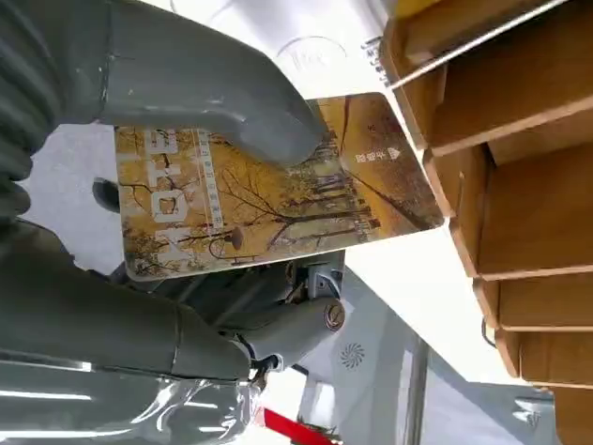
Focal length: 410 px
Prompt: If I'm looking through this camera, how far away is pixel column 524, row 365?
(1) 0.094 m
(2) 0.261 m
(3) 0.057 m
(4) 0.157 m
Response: (4)

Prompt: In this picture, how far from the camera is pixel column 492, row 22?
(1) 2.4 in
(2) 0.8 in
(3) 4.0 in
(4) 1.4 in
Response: (3)

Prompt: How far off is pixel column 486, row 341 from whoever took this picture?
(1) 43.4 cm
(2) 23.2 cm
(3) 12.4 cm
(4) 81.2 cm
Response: (1)

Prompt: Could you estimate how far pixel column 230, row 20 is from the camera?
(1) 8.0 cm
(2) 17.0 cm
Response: (2)

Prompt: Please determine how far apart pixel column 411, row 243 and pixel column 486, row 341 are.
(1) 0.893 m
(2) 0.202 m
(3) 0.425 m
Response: (2)

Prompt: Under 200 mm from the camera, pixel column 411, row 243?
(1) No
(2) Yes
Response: (1)

